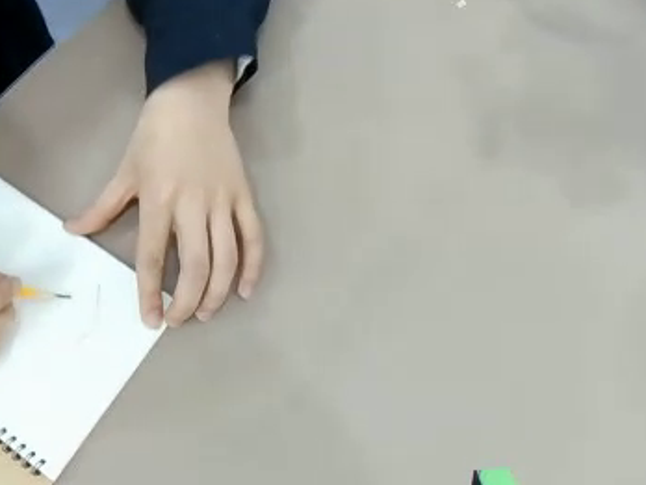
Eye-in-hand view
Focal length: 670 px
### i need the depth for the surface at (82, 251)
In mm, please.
427 mm

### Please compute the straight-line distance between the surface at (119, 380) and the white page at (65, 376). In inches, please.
1.4 in

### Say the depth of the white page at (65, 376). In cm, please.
40.2 cm

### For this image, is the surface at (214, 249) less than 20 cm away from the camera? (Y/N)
N

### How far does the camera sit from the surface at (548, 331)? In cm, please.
43.6 cm

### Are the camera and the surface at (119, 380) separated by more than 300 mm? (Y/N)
Y

